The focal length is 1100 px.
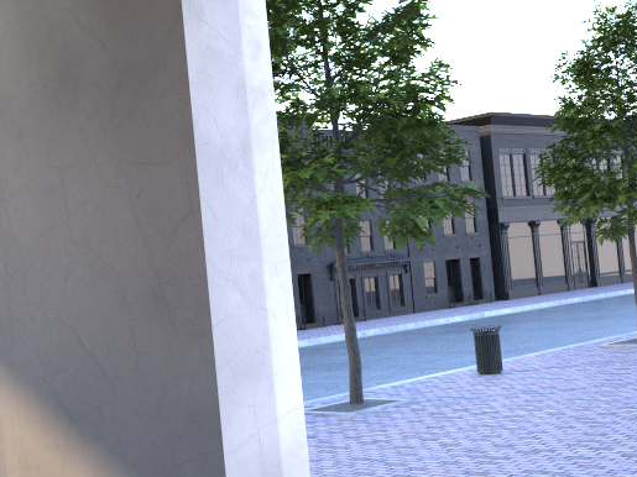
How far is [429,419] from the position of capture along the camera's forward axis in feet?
44.7

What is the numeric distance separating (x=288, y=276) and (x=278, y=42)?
1019cm

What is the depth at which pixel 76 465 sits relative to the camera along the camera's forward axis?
5357 mm

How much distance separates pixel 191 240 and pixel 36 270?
1.25 metres

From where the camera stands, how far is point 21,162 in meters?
5.57

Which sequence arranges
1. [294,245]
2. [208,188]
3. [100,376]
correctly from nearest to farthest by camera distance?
[208,188]
[100,376]
[294,245]

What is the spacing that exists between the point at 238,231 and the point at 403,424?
29.7 feet

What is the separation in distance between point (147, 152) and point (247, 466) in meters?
1.44

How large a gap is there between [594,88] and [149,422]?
1717 centimetres

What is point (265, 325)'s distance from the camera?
4.83 meters

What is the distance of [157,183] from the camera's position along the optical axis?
4809mm

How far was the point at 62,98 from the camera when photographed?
5290mm

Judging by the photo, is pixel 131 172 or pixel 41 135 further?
pixel 41 135

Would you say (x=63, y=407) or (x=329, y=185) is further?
(x=329, y=185)

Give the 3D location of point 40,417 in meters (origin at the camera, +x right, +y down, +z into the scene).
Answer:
(-1.43, 0.92, 5.56)

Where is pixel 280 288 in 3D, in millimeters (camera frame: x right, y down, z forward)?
(-173, 225, 4910)

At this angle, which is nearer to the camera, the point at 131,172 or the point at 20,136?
the point at 131,172

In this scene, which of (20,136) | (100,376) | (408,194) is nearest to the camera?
(100,376)

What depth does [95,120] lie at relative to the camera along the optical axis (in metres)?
5.11

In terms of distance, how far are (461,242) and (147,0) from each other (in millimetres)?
40689

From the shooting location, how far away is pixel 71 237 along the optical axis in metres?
5.29

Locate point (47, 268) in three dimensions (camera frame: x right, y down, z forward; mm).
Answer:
(-1359, 152, 5452)

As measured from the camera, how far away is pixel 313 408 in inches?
611
